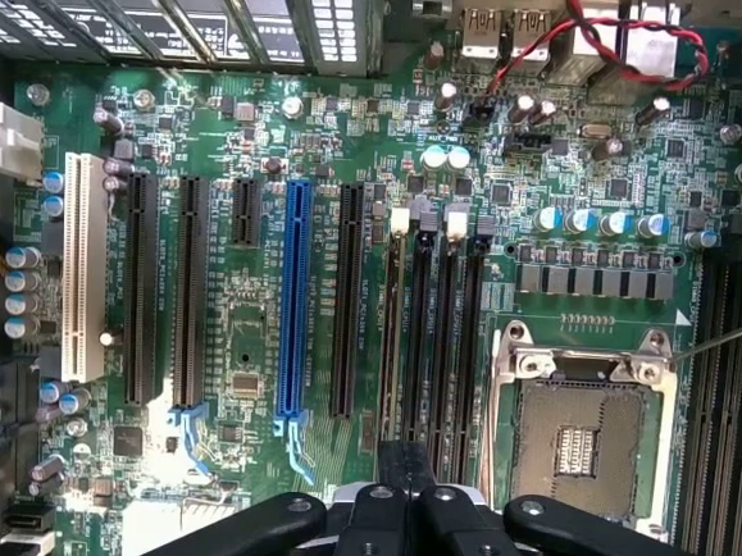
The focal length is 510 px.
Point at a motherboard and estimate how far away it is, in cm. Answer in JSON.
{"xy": [300, 272], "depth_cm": 19.2}
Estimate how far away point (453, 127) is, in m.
0.193
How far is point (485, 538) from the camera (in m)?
0.091
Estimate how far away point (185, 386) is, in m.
0.195
